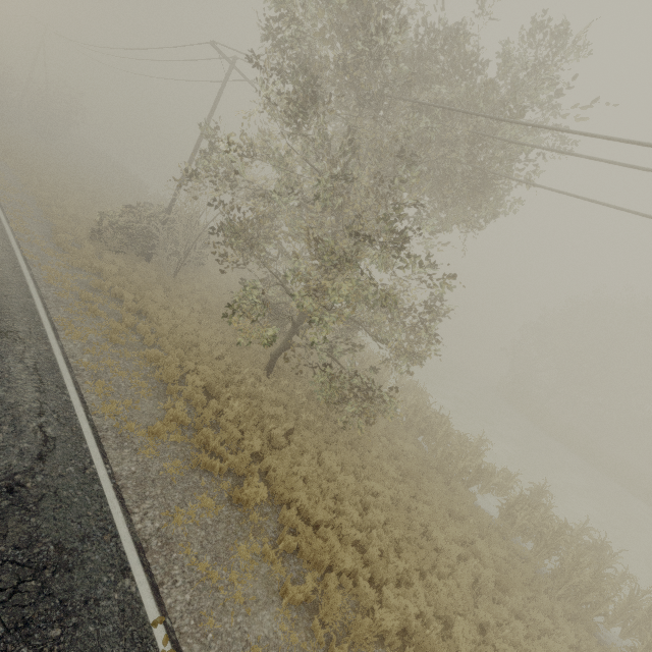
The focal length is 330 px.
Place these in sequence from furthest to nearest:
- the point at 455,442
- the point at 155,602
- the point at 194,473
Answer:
1. the point at 455,442
2. the point at 194,473
3. the point at 155,602

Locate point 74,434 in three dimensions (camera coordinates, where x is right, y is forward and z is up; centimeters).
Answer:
(-569, 739, -246)

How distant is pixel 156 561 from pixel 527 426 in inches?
1338

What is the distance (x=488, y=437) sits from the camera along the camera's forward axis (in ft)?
76.7

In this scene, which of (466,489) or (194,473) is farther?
(466,489)

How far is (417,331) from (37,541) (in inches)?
445

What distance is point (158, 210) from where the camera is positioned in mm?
20594

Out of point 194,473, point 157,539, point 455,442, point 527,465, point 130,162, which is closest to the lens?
point 157,539

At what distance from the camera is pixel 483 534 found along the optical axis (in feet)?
38.4

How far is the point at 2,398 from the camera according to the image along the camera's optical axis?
7.24 metres

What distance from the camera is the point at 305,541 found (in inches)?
310

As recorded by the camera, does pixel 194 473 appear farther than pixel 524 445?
No

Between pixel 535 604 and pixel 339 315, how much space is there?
1045 cm

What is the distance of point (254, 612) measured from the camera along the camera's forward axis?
6.12 m

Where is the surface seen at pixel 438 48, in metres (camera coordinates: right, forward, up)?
(3.13, 9.06, 7.72)

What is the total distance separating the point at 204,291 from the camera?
62.5 ft

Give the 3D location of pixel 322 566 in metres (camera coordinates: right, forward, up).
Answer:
(-0.08, 7.46, -5.52)

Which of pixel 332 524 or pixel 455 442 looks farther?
pixel 455 442

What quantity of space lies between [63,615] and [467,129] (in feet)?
41.8

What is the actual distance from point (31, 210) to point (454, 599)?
26.3 meters

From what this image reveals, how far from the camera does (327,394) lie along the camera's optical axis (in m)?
11.5
